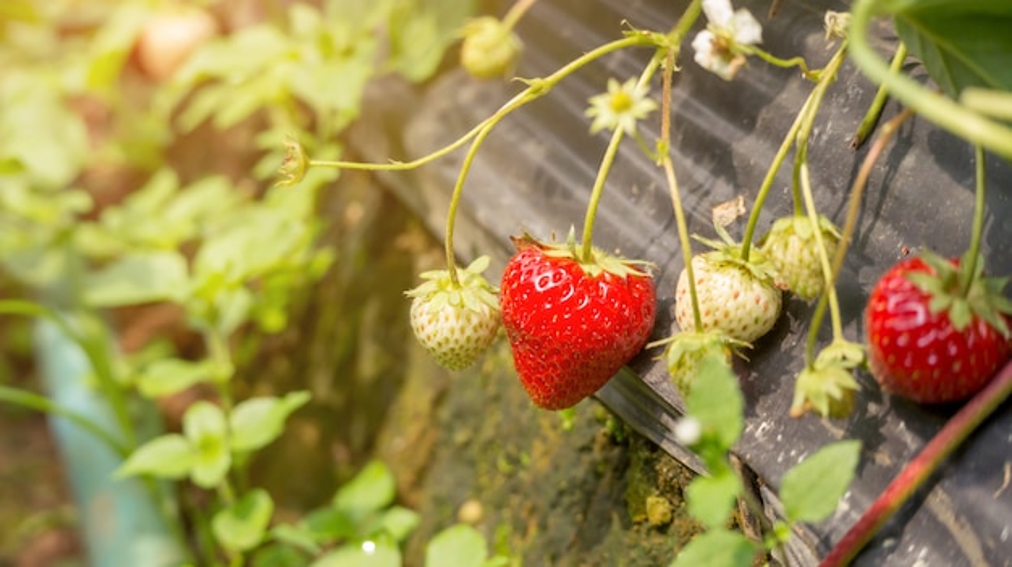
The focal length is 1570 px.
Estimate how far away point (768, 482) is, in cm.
33.1
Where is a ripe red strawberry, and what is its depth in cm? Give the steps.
Position in the image: (573, 319)
Endpoints: (561, 407), (574, 246)
Span in pixels = sqrt((574 - 561)^2 + (407 - 246)^2) = 162 px
Actual span: about 3.6 cm
Depth = focal length * actual span / span in pixels = 1570 * 3.6 / 162 = 34.9 cm
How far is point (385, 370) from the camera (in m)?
0.526
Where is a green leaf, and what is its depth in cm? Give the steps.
Position in the image: (136, 280)
Endpoints: (83, 291), (185, 268)
Span in pixels = sqrt((185 - 83)^2 + (291 - 268)^2) = 105 px
Actual span: about 3.5 cm
Depth = focal length * actual span / span in pixels = 1570 * 3.5 / 105 = 52.3 cm
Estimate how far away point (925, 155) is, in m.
0.348
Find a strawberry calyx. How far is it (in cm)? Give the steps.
Position in the image: (589, 262)
Endpoints: (511, 238), (649, 273)
Span in pixels = sqrt((649 - 511)^2 + (273 - 238)^2) = 142 px
Actual span: about 3.2 cm
Depth = focal length * actual span / span in pixels = 1570 * 3.2 / 142 = 35.4 cm
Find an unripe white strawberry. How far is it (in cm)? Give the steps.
Position in the image: (455, 315)
Endpoints: (448, 369), (461, 268)
Span in pixels = sqrt((461 - 448)^2 + (369 - 268)^2) = 102 px
Actual span: about 2.3 cm
Depth = focal length * actual span / span in pixels = 1570 * 2.3 / 102 = 35.4 cm
